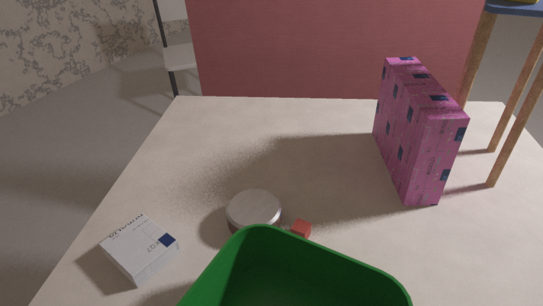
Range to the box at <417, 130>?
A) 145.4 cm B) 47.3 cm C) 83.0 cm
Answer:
B
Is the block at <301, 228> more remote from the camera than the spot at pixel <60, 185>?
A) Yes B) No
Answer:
B
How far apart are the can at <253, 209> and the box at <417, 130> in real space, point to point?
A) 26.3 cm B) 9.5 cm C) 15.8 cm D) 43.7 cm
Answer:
A
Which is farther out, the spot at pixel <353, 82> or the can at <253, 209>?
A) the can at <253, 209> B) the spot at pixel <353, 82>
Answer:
B
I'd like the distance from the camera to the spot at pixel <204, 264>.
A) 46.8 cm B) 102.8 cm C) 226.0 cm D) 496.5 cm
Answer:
A
